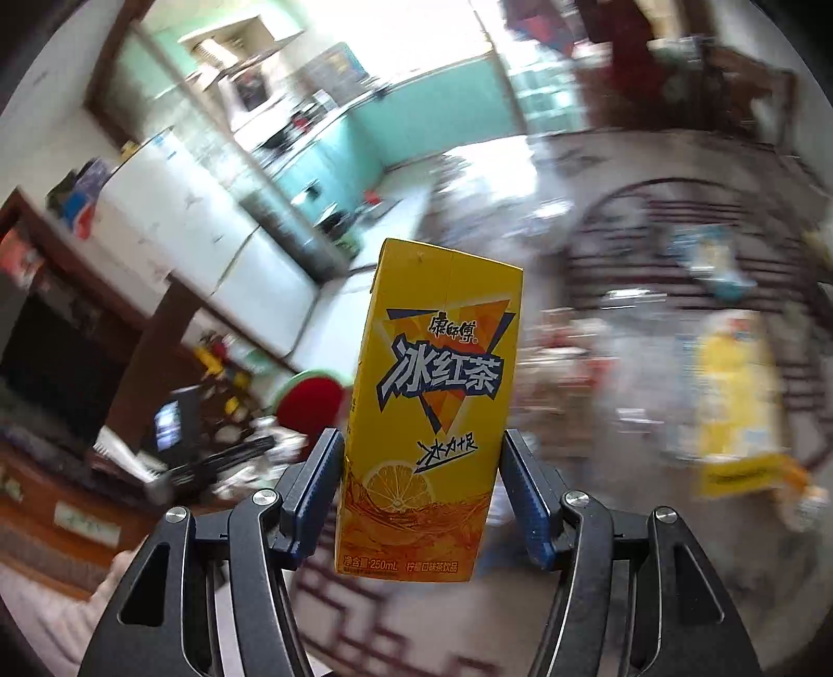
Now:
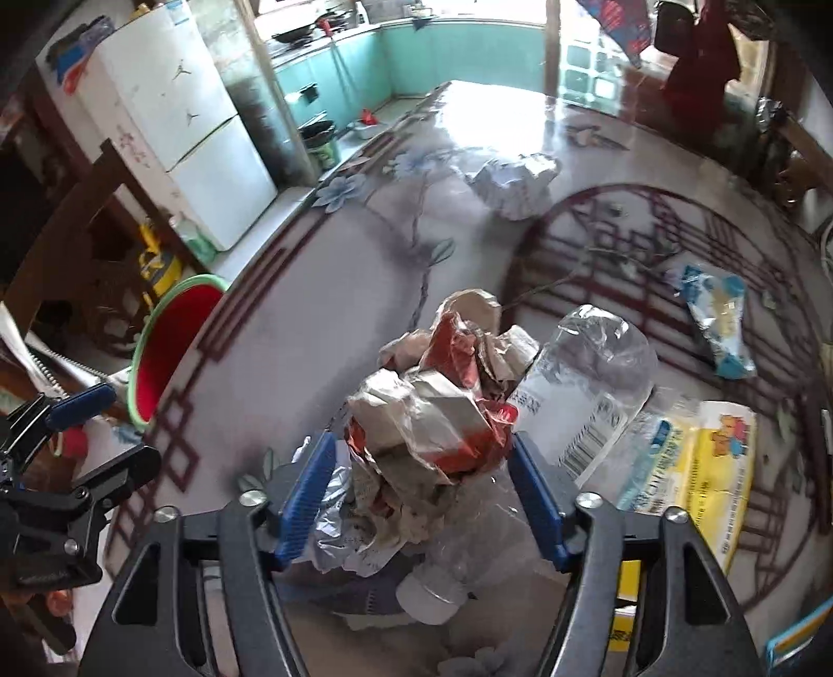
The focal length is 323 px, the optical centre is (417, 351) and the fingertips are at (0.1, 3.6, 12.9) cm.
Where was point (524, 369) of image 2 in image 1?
[592, 339]
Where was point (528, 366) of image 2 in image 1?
[593, 337]
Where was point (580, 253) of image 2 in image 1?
[601, 260]
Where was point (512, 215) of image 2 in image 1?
[549, 252]
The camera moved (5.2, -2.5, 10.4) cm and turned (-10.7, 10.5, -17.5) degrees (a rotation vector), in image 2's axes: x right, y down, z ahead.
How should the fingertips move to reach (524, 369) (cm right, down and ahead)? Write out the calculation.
Match in image 1: (592, 339)
Lens distortion: too large to triangulate
Estimated depth ~ 14.2 cm
Right of the camera ~ 4.9 cm
Down from the camera ~ 0.8 cm
Offset = (right, down, depth) - fingertips = (4.9, 0.8, 14.2) - (0.1, 3.6, 12.9) = (4.8, -2.8, 1.3) cm
If I closed now, would that point be between the fingertips? no
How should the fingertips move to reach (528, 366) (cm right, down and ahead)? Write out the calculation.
Match in image 1: (593, 337)
Lens distortion: too large to triangulate
Estimated depth ~ 14.2 cm
Right of the camera ~ 5.1 cm
Down from the camera ~ 0.7 cm
Offset = (right, down, depth) - fingertips = (5.1, 0.7, 14.2) - (0.1, 3.6, 12.9) = (5.0, -2.9, 1.3) cm
If I closed now, would that point be between the fingertips? no
